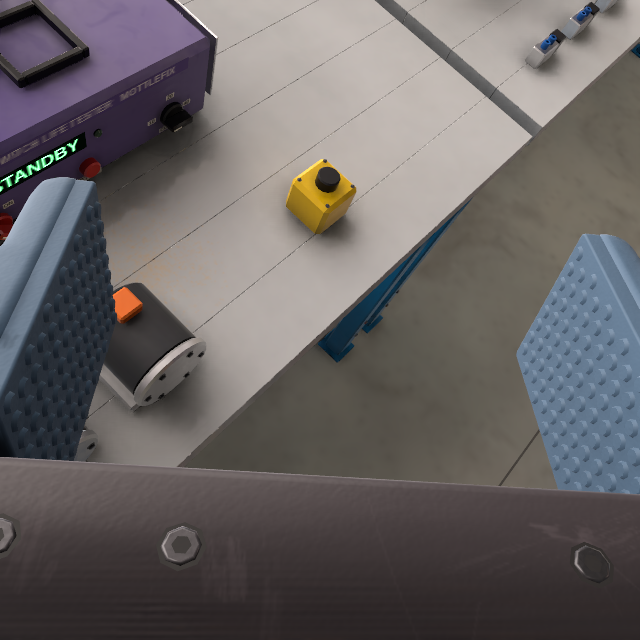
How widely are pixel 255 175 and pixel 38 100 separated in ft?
0.860

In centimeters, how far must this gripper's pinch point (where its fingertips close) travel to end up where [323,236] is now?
62.8

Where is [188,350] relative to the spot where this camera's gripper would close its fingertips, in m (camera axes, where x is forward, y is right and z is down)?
(0.424, -0.123, 0.037)

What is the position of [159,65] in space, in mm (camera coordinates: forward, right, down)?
(648, -171, -272)

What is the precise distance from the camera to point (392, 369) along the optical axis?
167.4cm

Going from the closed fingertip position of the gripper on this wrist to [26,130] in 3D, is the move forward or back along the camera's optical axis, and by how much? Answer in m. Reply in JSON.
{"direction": "forward", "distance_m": 0.442}

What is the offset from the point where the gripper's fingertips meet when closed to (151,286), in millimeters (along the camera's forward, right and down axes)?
(537, -189, -28)

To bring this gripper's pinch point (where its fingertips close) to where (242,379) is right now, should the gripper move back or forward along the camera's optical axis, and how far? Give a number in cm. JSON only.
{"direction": "forward", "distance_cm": 51.8}

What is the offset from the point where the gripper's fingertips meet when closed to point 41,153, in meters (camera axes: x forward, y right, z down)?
(0.470, -0.279, -0.156)

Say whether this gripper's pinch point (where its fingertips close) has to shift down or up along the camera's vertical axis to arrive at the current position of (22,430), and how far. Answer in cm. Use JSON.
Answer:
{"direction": "down", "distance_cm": 2.5}

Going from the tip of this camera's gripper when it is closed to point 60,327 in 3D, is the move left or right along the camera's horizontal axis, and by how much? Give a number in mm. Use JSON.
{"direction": "left", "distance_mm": 45}

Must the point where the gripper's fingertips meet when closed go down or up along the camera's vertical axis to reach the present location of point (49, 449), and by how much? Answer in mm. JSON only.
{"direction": "down", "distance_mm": 30}

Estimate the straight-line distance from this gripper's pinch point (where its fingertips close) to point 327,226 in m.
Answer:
0.624

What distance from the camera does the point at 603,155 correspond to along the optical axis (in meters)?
2.265

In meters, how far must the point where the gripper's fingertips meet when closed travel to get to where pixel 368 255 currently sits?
0.633

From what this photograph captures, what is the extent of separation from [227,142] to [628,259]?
2.347ft

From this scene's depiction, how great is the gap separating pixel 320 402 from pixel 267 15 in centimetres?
96.0

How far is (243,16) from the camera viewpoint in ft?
2.875

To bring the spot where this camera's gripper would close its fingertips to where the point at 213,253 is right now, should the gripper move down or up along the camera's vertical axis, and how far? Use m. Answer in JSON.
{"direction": "up", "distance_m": 0.068}

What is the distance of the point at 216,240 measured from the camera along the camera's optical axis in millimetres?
712
